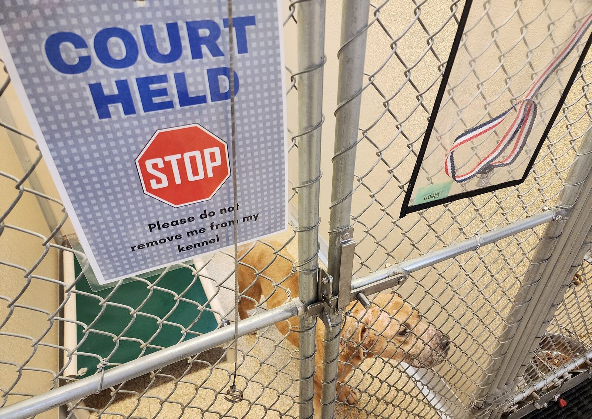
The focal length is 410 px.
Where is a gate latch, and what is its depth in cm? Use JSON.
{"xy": [325, 298], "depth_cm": 55.1}
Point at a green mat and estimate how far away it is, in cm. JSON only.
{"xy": [140, 321], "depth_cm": 122.6}
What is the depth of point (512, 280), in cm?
92.4
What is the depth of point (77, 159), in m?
0.386
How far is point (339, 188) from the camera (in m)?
0.492
